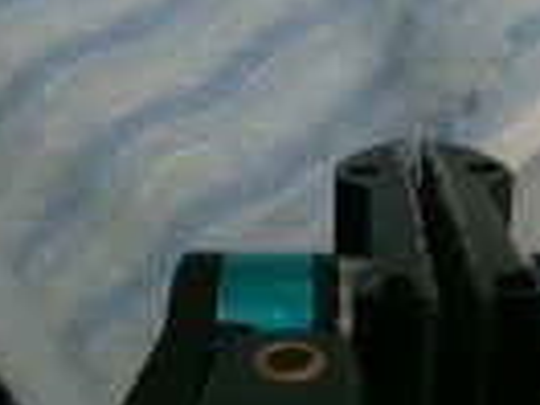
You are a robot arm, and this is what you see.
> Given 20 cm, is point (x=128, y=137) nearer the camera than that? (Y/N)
Y
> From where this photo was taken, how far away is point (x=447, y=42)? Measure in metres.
0.116 m
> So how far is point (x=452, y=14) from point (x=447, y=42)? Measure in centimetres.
0.6 cm
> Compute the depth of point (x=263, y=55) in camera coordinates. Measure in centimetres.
12.9 cm
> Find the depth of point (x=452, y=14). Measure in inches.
4.7 in
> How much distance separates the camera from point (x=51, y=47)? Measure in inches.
5.4 in
